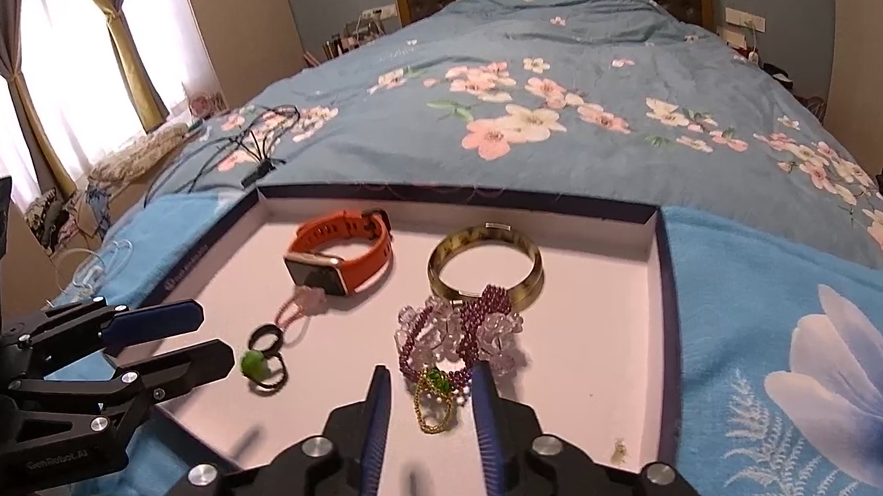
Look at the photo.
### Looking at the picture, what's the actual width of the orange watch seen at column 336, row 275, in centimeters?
6.4cm

